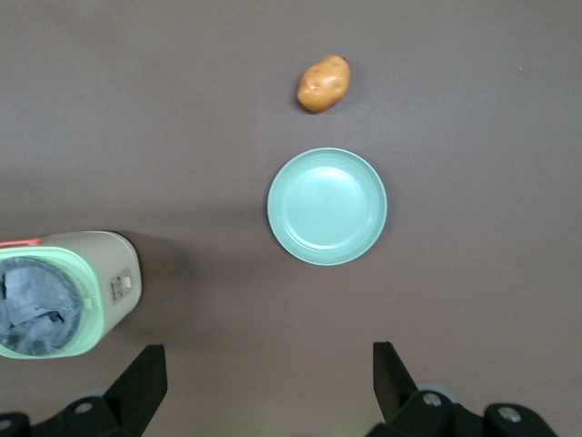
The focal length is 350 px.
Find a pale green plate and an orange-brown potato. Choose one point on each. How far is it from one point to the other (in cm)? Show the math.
Pale green plate: pixel (327, 207), depth ≈ 59.9 cm
Orange-brown potato: pixel (324, 84), depth ≈ 52.6 cm
Difference in the image plane ≈ 18.3 cm
Depth difference = 59.9 - 52.6 = 7.3 cm
Distance = √(difference in the image plane² + depth difference²) = √(18.3² + 7.3²) = 19.7 cm
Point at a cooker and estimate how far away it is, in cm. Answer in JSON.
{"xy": [114, 273], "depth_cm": 52.7}
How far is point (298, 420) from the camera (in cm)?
67.7
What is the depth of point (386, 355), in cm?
14.0
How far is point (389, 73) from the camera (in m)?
0.570
